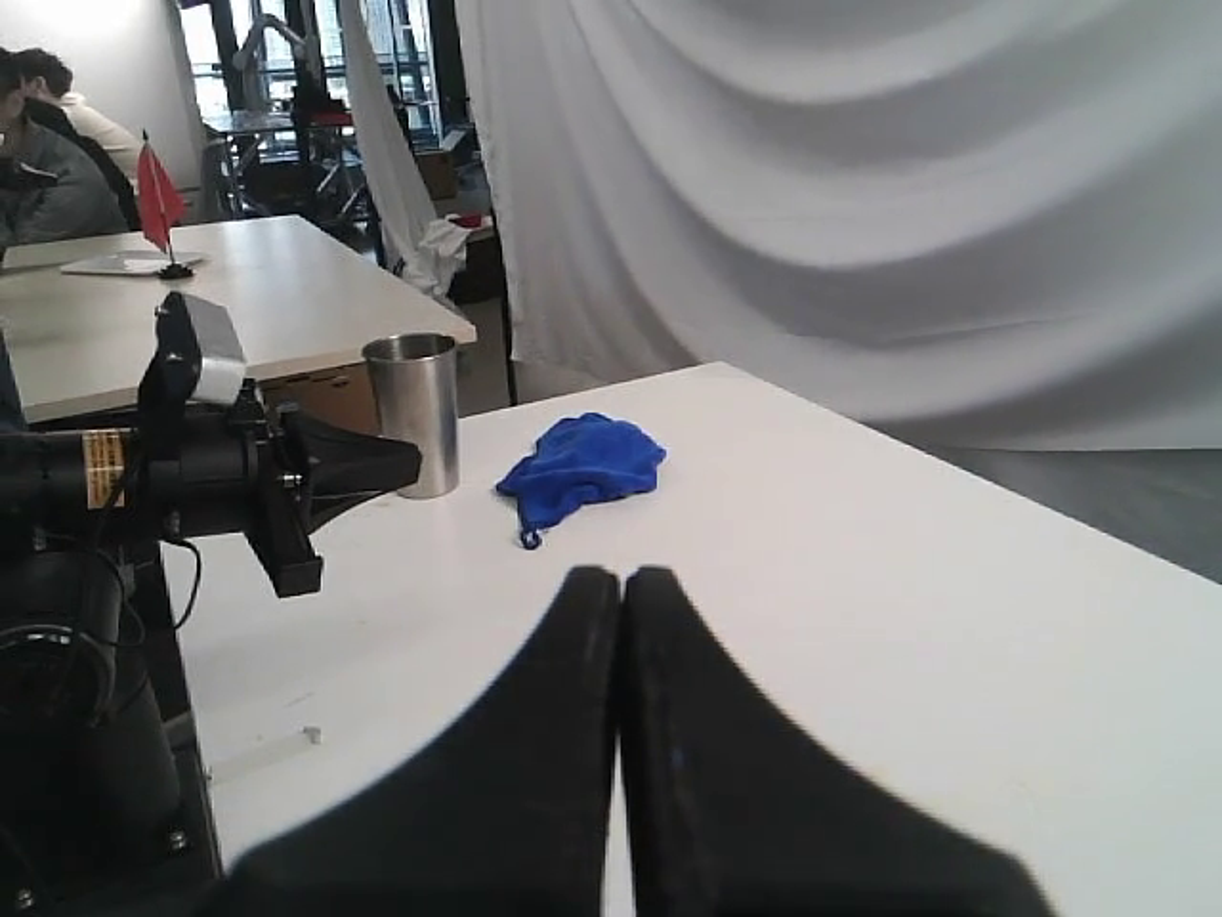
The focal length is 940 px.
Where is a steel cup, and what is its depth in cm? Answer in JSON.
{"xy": [415, 411], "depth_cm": 84.8}
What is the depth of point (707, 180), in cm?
182.4
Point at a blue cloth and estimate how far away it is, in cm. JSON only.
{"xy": [583, 467], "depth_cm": 88.4}
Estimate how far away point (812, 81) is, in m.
1.553
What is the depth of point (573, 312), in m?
2.413
